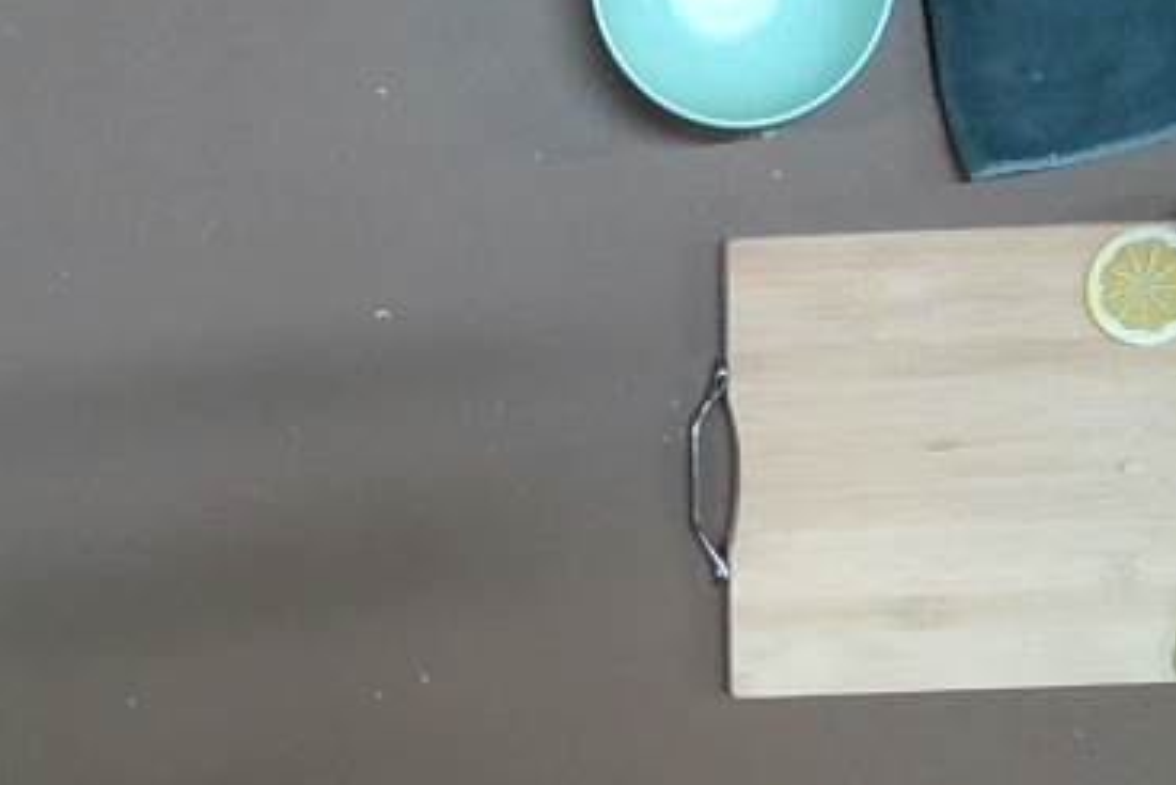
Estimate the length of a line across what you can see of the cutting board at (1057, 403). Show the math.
True span ≈ 23.5 cm
Edge pixels: (1051, 229), (1067, 684)
Span in pixels = √((1067 − 1051)² + (684 − 229)²) = 455 px
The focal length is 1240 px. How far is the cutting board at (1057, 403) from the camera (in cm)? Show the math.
Distance = focal length × true span / span in pixels = 1240 × 23.5 / 455 = 64.0 cm
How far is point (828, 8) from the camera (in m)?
0.563
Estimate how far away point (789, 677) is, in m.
0.641
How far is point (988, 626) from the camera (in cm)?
63.6
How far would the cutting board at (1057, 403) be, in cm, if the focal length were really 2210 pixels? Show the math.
Distance = focal length × true span / span in pixels = 2210 × 23.5 / 455 = 114.1 cm
